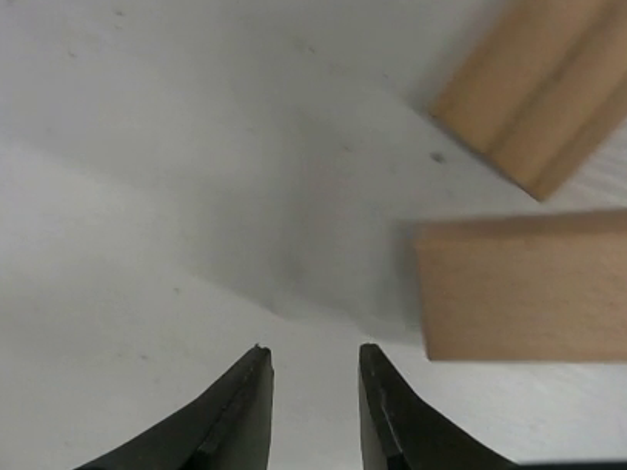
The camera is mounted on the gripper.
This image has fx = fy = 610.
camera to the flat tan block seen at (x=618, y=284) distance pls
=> about 12.7 centimetres
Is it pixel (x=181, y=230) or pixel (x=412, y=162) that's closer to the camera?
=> pixel (x=412, y=162)
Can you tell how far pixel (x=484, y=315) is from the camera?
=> about 13.8 centimetres
